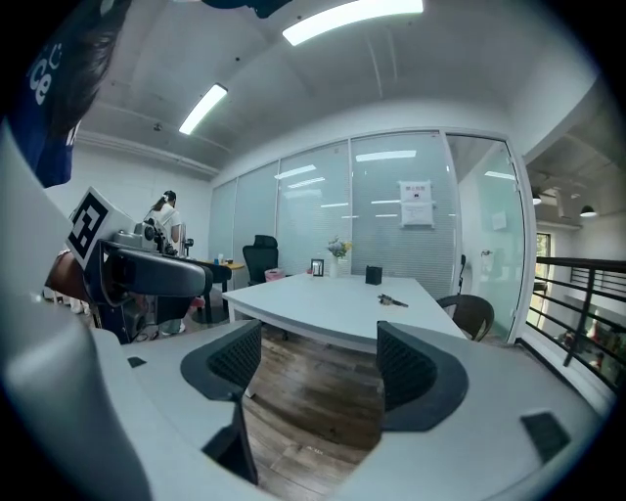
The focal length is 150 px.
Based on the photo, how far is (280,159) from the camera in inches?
80.97

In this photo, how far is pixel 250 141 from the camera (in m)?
2.439

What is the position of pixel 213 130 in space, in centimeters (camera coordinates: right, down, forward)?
(-218.8, -263.6, 231.9)

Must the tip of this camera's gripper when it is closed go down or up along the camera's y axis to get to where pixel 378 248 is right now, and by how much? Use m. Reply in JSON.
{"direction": "up", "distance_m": 0.088}

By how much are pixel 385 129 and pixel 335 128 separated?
681 mm

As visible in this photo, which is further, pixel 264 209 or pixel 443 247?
pixel 264 209

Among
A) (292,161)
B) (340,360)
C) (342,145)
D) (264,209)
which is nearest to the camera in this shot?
(340,360)

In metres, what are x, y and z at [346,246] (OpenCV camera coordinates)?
(0.257, -0.042, 1.149)

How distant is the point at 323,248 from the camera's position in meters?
1.746

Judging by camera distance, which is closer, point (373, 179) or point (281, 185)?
point (373, 179)

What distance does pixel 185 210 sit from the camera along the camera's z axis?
2.656 m

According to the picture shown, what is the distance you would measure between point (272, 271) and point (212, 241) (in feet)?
7.261

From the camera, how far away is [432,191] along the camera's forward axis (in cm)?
118.9

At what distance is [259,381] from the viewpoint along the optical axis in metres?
0.863

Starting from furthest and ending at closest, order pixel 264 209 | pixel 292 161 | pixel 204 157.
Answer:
pixel 204 157
pixel 264 209
pixel 292 161

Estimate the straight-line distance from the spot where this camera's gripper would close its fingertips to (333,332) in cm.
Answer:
36.4

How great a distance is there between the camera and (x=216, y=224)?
9.618 ft

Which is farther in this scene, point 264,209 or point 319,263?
point 264,209

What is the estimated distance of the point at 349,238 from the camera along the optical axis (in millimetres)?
1596

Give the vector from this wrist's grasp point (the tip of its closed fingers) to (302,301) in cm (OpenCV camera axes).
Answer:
(-4.5, 17.6, 54.6)

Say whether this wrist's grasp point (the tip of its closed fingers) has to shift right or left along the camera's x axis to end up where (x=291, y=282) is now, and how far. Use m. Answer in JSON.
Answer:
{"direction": "left", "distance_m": 0.151}

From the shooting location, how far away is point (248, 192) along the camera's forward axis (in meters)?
2.402

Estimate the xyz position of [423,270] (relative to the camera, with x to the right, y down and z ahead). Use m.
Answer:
(1.070, 0.188, 1.261)

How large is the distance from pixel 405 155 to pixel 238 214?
2723 millimetres

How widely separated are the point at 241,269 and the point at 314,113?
2860mm

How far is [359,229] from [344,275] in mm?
549

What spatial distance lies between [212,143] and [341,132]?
97.95 inches
